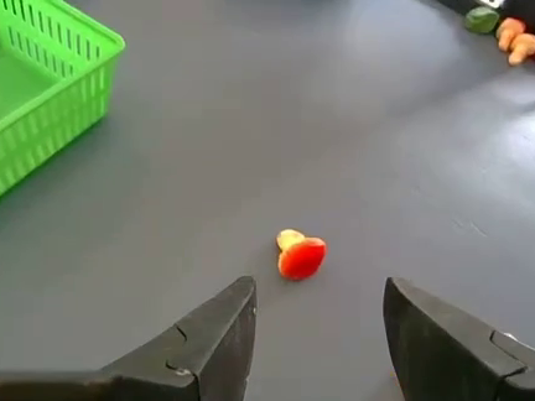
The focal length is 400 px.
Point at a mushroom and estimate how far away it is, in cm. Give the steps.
Location: (304, 249)
Edge pixels: (279, 254), (325, 254)
Span in pixels = 325 - 279 = 46 px
True span: about 2.7 cm
Depth = focal length * true span / span in pixels = 400 * 2.7 / 46 = 23.5 cm
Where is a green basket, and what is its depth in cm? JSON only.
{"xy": [1, 63], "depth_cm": 26.4}
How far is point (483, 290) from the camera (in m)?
0.277
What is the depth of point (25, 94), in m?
0.257
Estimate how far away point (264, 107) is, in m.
0.310
